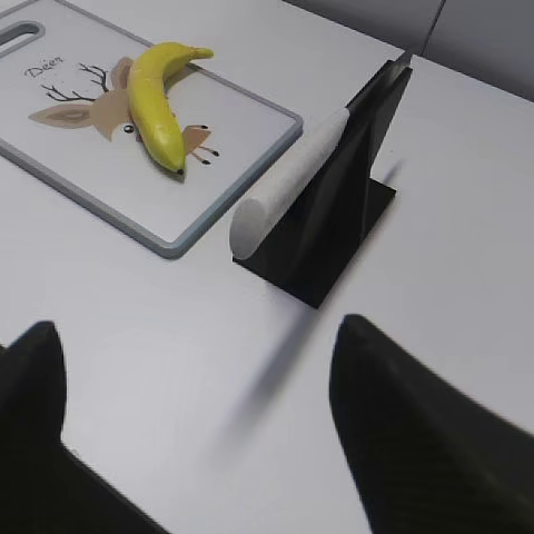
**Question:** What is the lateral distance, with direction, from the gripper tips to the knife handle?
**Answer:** Right: 4.9 cm

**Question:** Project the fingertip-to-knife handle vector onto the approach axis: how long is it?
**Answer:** 17.4 cm

